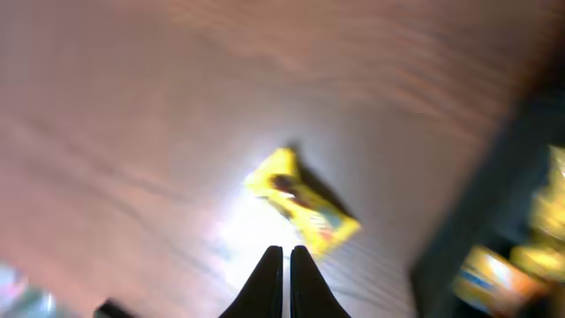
From the end effector fingertips to the yellow Apollo cake packet at (327, 226) it is 18.9cm.
